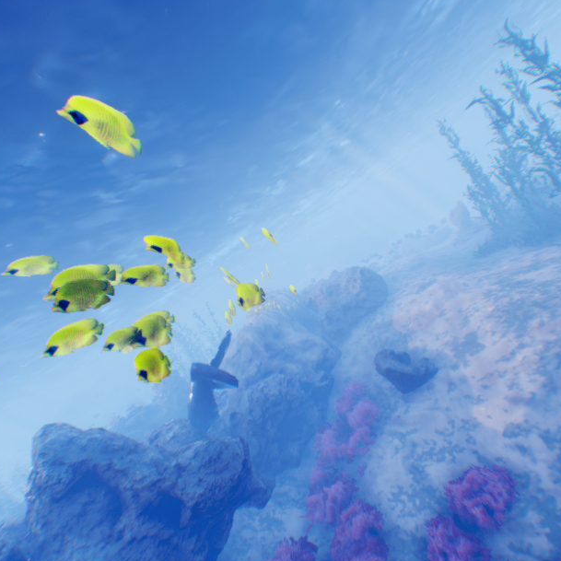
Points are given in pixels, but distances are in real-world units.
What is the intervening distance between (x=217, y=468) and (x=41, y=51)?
11.7 m

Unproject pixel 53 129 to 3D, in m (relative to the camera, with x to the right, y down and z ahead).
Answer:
(-7.01, -4.67, 9.28)

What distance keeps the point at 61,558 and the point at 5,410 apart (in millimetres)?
59680

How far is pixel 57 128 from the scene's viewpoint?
30.6 feet

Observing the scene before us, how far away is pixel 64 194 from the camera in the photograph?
12070 millimetres

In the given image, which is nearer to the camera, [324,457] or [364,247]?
[324,457]

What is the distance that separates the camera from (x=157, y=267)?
13.1 feet

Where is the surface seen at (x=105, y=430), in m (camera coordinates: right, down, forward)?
(-6.09, 5.24, 10.23)

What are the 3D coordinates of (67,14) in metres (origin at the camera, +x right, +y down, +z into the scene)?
(-4.90, -6.12, 6.94)

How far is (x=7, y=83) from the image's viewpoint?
7.48m

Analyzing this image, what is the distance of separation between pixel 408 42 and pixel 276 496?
78.8 feet

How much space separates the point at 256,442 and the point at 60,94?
13.5 m

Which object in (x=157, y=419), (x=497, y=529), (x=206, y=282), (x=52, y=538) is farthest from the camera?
(x=206, y=282)

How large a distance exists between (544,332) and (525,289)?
7.68 ft

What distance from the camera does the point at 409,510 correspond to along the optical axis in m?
7.90

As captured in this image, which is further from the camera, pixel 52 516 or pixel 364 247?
pixel 364 247

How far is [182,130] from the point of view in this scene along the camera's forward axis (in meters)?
12.7

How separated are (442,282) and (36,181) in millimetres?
17111

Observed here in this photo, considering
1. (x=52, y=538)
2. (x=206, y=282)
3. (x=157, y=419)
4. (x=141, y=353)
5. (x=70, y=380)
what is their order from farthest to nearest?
(x=70, y=380), (x=206, y=282), (x=157, y=419), (x=52, y=538), (x=141, y=353)

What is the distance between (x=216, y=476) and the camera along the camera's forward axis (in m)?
8.19

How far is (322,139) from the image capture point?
22.8 metres

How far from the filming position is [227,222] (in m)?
27.5

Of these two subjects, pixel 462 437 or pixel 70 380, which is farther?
pixel 70 380
